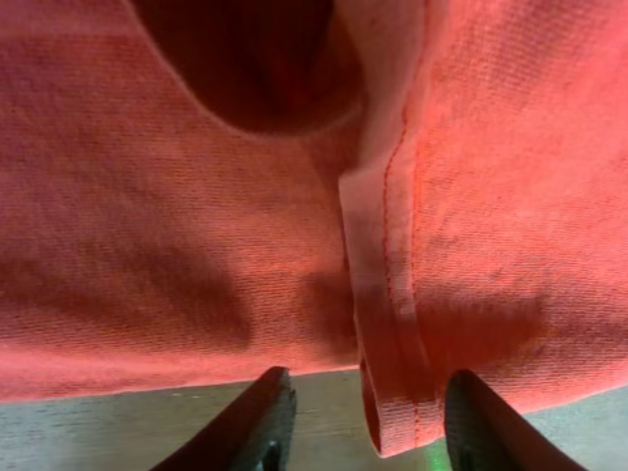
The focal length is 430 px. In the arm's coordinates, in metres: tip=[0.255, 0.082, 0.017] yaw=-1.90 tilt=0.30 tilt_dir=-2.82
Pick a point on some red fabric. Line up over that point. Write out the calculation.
Red fabric: at (526, 145)
Where the gripper would land: (365, 383)
Gap right in the image ≈ 0.034 m
Gap up in the image ≈ 0.049 m
Image right, in the arm's axes = (cos(yaw), sin(yaw)) = (cos(-1.90), sin(-1.90)) = (-0.323, -0.946)
Image up, in the arm's axes = (-sin(yaw), cos(yaw)) = (0.946, -0.323)
Move = gap right × image right + gap up × image up = 0.034 × (-0.323, -0.946) + 0.049 × (0.946, -0.323) = (0.035, -0.048) m
Target = tip + move = (0.255, 0.082) + (0.035, -0.048) = (0.290, 0.034) m
Length of the move = √(0.035² + (-0.048)²) = 0.059 m
Lined up before the move (within 0.02 m)? 0.059 ≥ 0.02, so no
